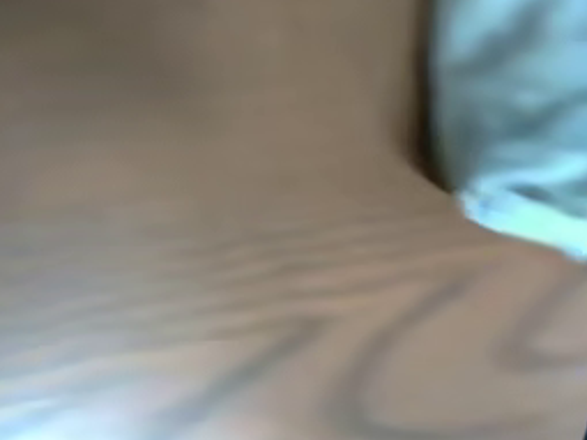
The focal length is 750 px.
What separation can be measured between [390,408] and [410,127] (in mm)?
129

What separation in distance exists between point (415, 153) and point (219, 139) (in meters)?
0.098

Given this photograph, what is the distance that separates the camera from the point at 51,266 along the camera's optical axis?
11.07 inches

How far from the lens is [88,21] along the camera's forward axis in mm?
290

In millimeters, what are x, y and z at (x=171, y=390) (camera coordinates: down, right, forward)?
(68, -50, 301)

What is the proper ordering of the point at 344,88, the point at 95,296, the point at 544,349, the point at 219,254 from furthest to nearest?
the point at 544,349, the point at 344,88, the point at 219,254, the point at 95,296

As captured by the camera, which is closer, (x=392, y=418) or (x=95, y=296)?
(x=95, y=296)

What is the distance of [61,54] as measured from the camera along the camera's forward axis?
0.285 meters

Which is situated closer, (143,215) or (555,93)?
(143,215)

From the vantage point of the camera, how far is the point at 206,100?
31.2 centimetres

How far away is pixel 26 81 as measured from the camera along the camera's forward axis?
0.279 meters

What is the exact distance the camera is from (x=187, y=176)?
0.307 metres

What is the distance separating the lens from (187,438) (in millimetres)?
304

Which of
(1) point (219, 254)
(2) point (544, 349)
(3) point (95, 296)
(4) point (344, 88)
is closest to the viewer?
(3) point (95, 296)

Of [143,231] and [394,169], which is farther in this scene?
[394,169]

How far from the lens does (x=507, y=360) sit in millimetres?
377

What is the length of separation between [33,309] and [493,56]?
235 mm

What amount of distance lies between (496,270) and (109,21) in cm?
21.7

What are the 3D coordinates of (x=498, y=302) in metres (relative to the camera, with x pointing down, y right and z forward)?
(0.039, 0.097, 0.376)

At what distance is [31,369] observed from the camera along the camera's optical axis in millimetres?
277

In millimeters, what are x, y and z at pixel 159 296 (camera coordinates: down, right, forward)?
(30, -55, 300)

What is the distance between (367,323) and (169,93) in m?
0.134

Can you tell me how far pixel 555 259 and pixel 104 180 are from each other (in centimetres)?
23.2
